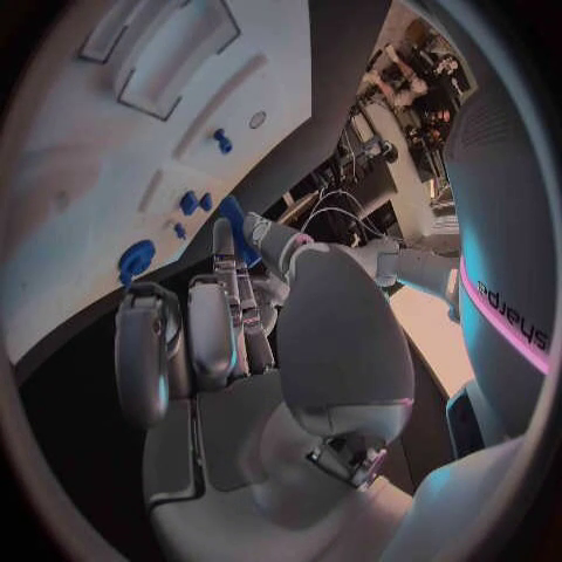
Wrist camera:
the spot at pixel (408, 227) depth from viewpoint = 2238 mm
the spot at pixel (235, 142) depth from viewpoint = 158 mm
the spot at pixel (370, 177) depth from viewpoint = 1158 mm
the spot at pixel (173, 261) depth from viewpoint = 360 mm
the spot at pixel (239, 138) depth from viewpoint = 156 mm
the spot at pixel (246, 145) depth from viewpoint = 179 mm
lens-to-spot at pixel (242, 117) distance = 129 mm
